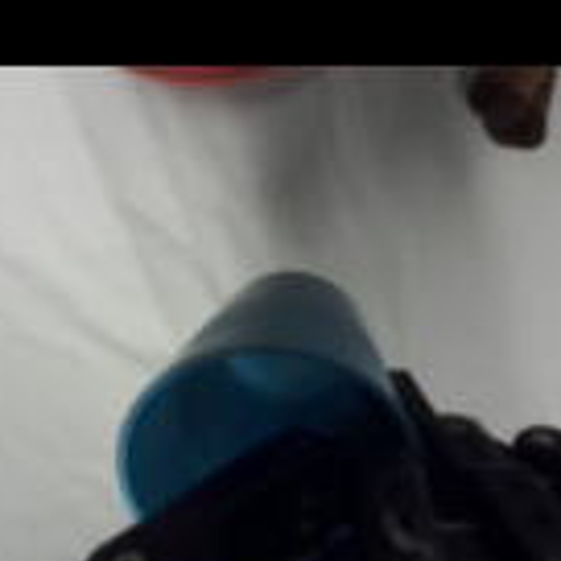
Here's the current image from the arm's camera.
**Question:** How far is the blue cup at x=261, y=406 from me, looking through this camera? Use cm. No need to be exact.
**Answer:** 18 centimeters

**Question:** Along the viewing direction, how far away is pixel x=389, y=208? Use cm. No need to be exact.
**Answer:** 32 centimeters

**Question:** Which one is more in the foreground, pixel x=224, y=183 or pixel x=492, y=88?
**Answer:** pixel x=492, y=88

